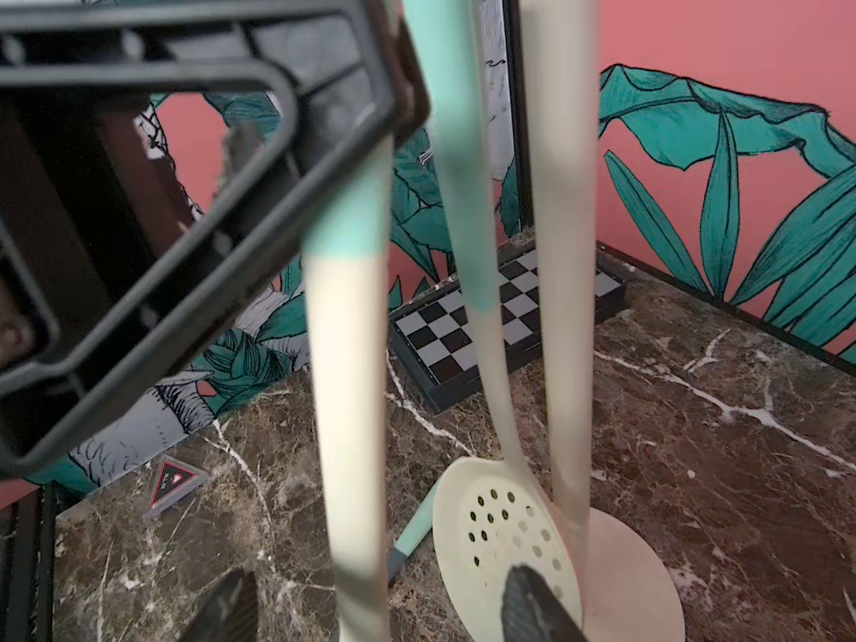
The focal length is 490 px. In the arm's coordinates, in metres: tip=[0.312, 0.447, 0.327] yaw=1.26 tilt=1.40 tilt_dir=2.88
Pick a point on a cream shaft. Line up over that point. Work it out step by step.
Cream shaft: pixel (347, 390)
Going straight down, the gripper lands at: (393, 622)
Error right in the image ≈ 0.003 m
Error up in the image ≈ 0.014 m
Image right, in the arm's axes = (cos(yaw), sin(yaw)) = (cos(1.26), sin(1.26)) = (0.306, 0.952)
Image up, in the arm's axes = (-sin(yaw), cos(yaw)) = (-0.952, 0.306)
Move = error right · image right + error up · image up = 0.003 · (0.306, 0.952) + 0.014 · (-0.952, 0.306) = (-0.012, 0.007) m
Target = tip + move = (0.312, 0.447) + (-0.012, 0.007) = (0.300, 0.454) m
Length of the move = √((-0.012)² + 0.007²) = 0.014 m
Already lined up (within 0.02 m)? 0.014 < 0.02, so yes
